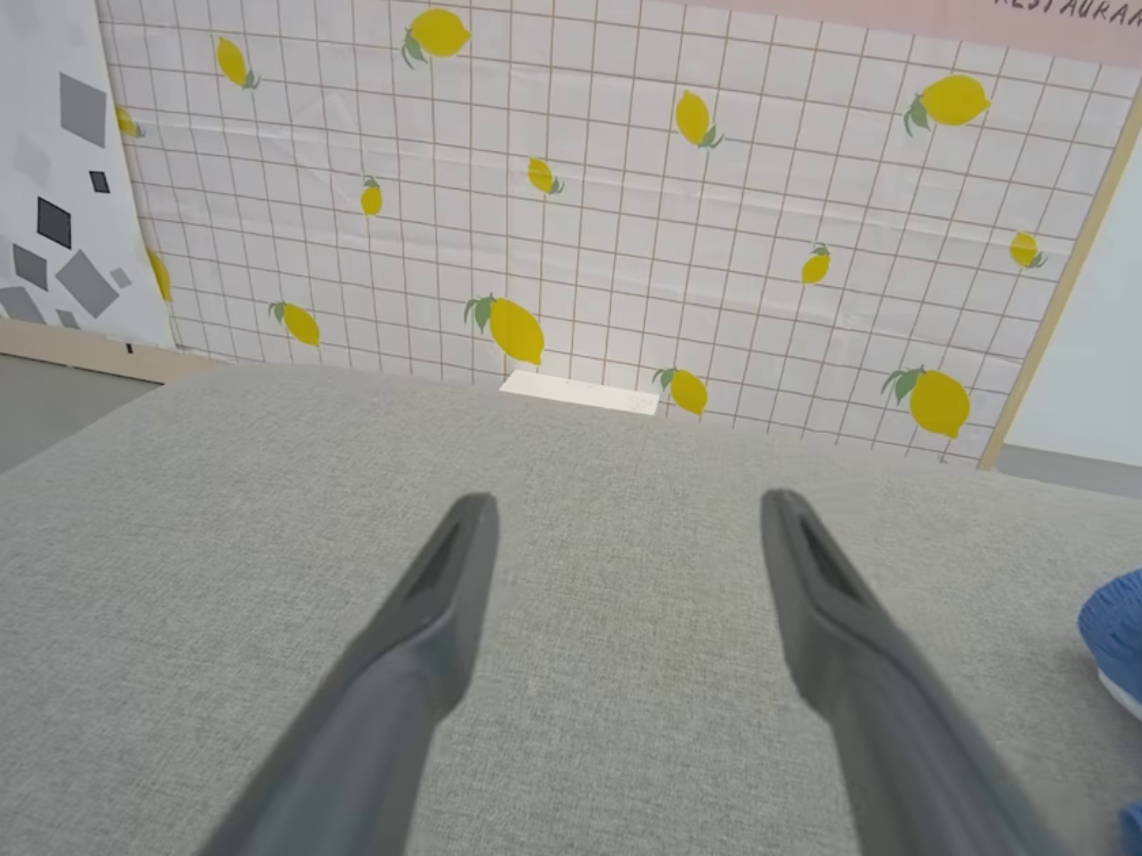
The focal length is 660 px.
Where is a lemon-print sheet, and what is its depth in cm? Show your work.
Position in the image: (722, 208)
Opposite edges: (137, 125), (1069, 257)
Size in the image = sqrt((1069 - 137)**2 + (257 - 125)**2) = 941 px
True size ~ 119.8 cm
Depth = focal length * true size / size in the image = 660 * 119.8 / 941 = 84.0 cm
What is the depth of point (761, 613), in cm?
26.8
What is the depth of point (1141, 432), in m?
0.993
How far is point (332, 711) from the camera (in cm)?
6.9
